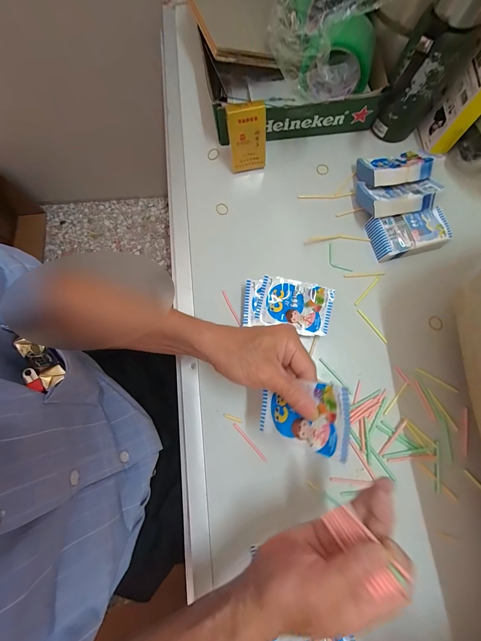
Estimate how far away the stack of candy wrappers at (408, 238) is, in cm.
42.3
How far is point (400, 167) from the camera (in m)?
0.42
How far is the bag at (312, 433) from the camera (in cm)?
27.7
